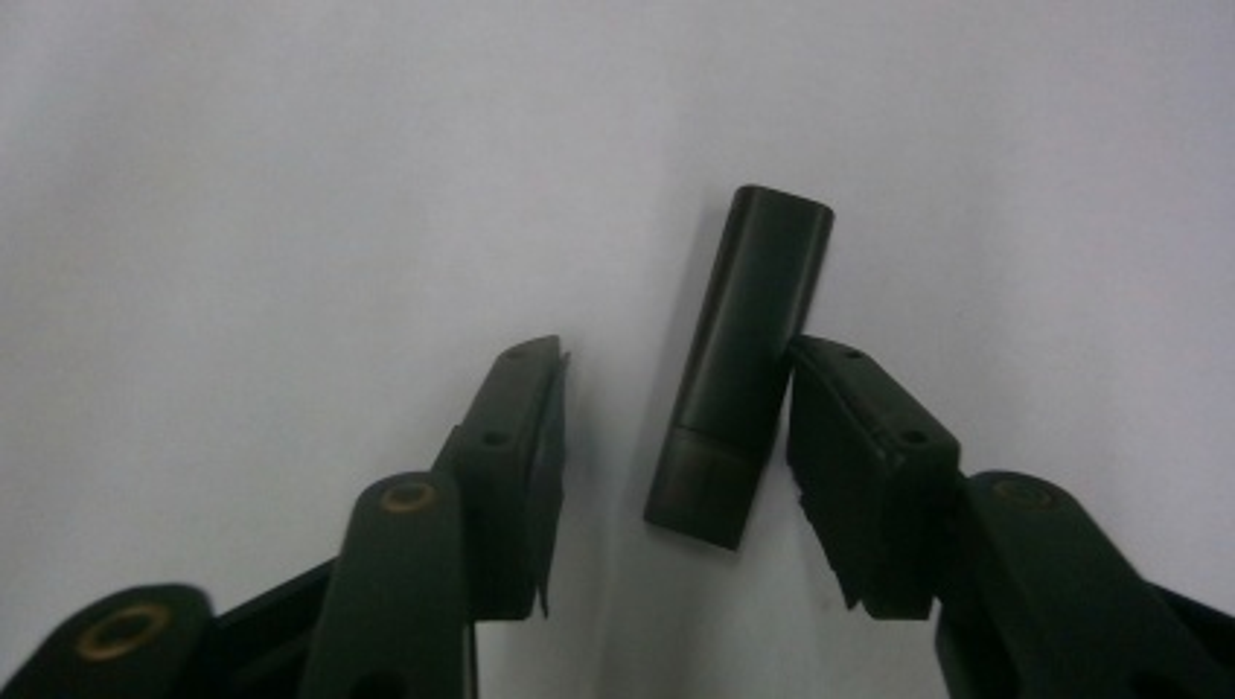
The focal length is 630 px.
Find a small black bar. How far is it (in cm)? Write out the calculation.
Location: (741, 362)
Opposite edges: (691, 535), (788, 196)
Span in the image = √((788 - 691)² + (535 - 196)²) = 353 px
Real span ≈ 6.1 cm
Depth = focal length · real span / span in the image = 630 · 6.1 / 353 = 10.9 cm
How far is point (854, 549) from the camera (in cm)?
7.6
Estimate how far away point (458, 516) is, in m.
0.06
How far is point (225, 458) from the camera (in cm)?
10.9
